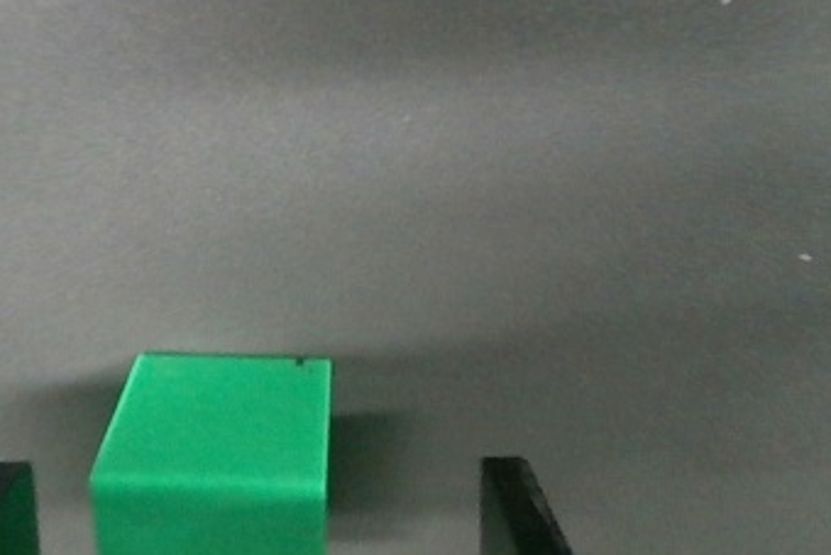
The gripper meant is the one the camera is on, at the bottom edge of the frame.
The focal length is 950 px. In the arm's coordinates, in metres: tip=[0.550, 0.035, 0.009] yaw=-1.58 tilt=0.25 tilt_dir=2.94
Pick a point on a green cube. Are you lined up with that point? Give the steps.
Green cube: at (211, 463)
Where the gripper would land: (261, 537)
Error right in the picture ≈ -0.004 m
Error up in the picture ≈ 0.028 m
Picture right, in the arm's axes = (cos(yaw), sin(yaw)) = (cos(-1.58), sin(-1.58)) = (-0.009, -1.000)
Picture up, in the arm's axes = (-sin(yaw), cos(yaw)) = (1.000, -0.009)
Move = error right × picture right + error up × picture up = -0.004 × (-0.009, -1.000) + 0.028 × (1.000, -0.009) = (0.028, 0.004) m
Target = tip + move = (0.550, 0.035) + (0.028, 0.004) = (0.578, 0.039) m
Distance to move = √(0.028² + 0.004²) = 0.028 m
Lined up (within 0.02 m)? 0.028 ≥ 0.02, so no
